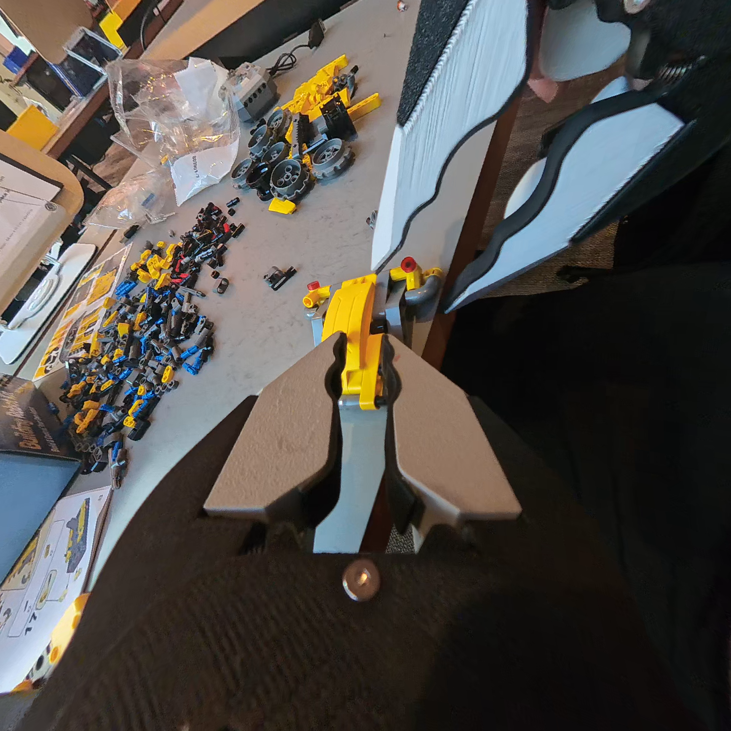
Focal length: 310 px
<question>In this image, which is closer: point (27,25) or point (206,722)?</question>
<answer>point (206,722)</answer>
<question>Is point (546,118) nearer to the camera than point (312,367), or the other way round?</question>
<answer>point (312,367)</answer>
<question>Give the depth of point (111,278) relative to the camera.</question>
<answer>420 millimetres</answer>
